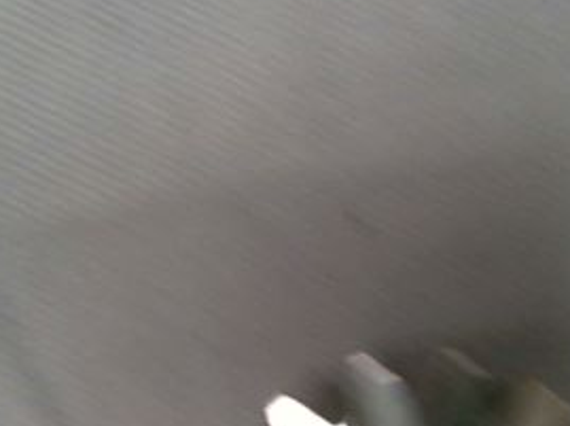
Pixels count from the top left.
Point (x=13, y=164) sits 109 mm from the camera.
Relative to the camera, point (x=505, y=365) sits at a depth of 99 mm.
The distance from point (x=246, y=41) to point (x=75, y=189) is 28 mm.
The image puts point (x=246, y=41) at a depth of 107 mm.
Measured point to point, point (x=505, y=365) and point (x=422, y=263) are 16 mm apart.
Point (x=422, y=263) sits 102 mm from the camera.
